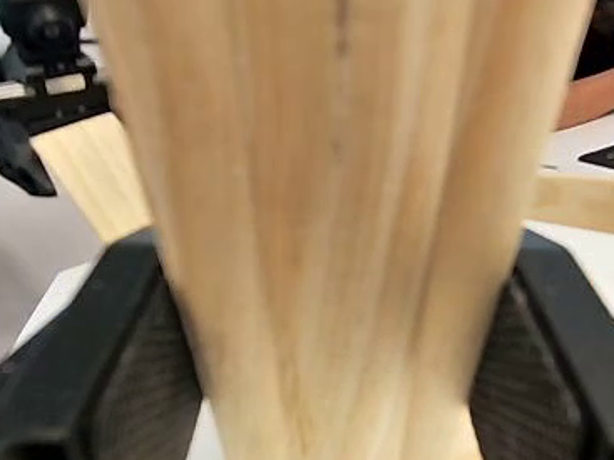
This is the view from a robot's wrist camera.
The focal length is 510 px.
> what depth is the point at (313,352) at
[A] 27.4 cm
[B] 54.3 cm
[C] 7.0 cm
[D] 13.8 cm
C
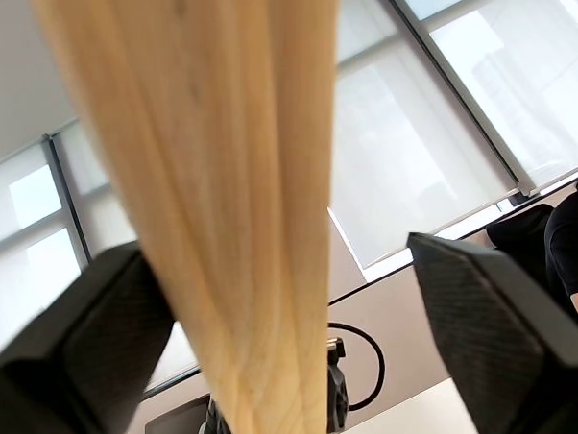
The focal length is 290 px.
> what depth is the point at (219,238) at
[A] 6.6 cm
[B] 3.6 cm
[C] 21.6 cm
[D] 11.9 cm
A
